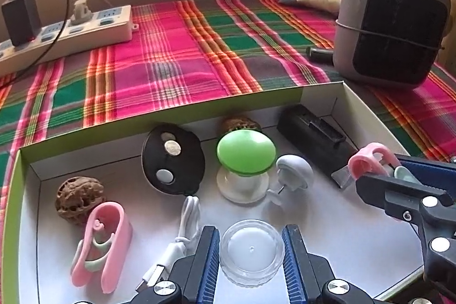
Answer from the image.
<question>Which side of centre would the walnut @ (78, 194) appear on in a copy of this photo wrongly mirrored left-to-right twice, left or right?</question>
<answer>Left.</answer>
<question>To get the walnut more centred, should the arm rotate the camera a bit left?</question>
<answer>Yes.</answer>
